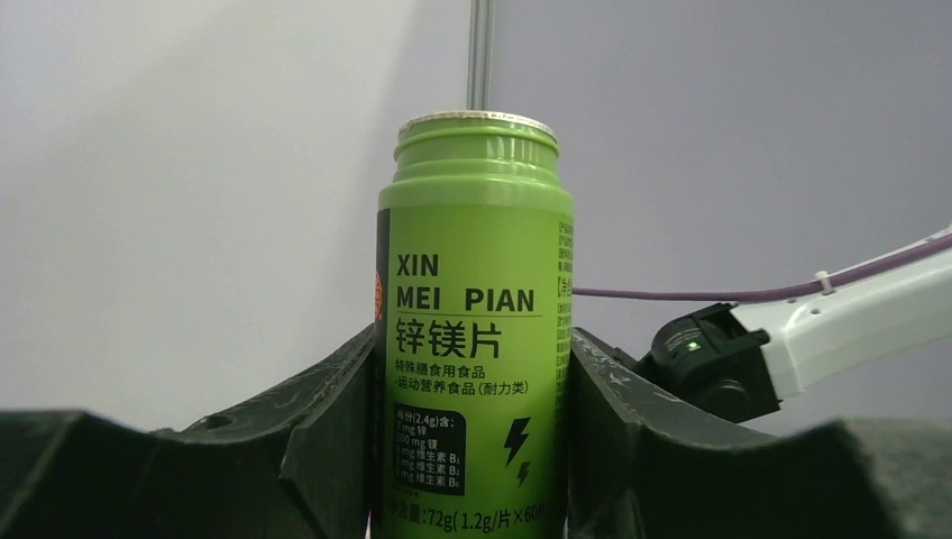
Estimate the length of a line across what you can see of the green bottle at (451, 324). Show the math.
Real size ≈ 4.4 cm
Opposite edges: (375, 323), (569, 328)
Size in the image = sqrt((569 - 375)^2 + (328 - 323)^2) = 194 px
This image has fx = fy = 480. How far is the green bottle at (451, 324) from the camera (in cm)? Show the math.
Distance = focal length * real size / size in the image = 480 * 4.4 / 194 = 10.9 cm
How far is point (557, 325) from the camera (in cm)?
10.8
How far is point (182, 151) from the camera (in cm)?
58.0
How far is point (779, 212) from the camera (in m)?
0.695
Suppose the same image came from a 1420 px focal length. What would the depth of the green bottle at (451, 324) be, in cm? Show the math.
Distance = focal length * real size / size in the image = 1420 * 4.4 / 194 = 32.2 cm
